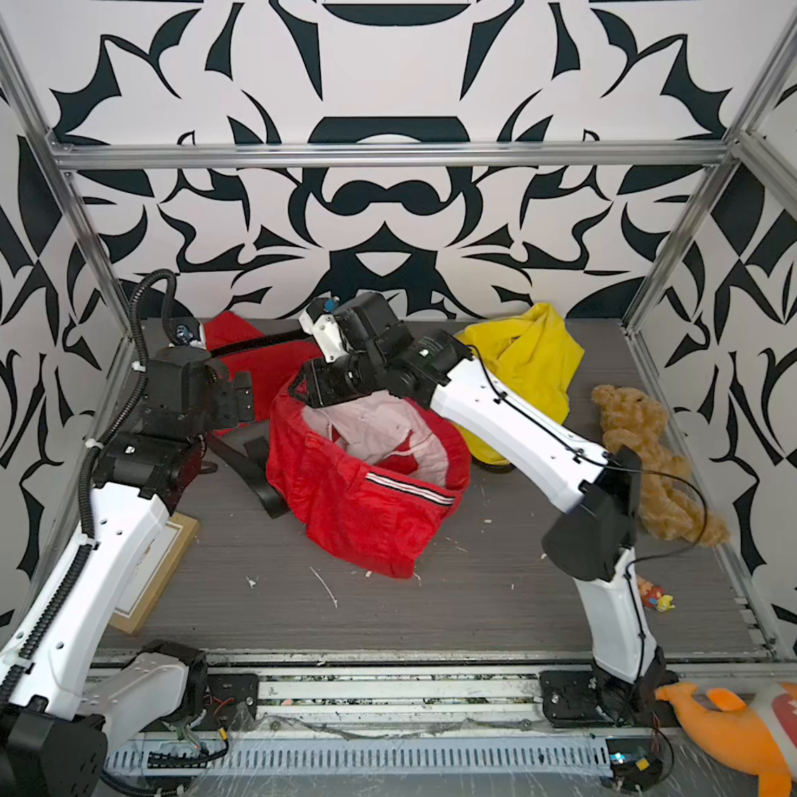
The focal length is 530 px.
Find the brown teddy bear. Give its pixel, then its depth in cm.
(630, 418), 97.3 cm
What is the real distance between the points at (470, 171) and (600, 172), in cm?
24.2
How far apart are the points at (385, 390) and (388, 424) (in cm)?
32.5
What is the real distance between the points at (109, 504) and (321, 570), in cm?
47.5
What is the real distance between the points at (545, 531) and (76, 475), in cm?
88.9
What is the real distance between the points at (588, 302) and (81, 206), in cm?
108.9
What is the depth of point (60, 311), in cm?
99.5
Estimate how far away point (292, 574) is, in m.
0.874
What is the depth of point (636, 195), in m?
1.029
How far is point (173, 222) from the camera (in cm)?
106.5
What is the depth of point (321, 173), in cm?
99.2
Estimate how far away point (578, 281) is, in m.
1.193
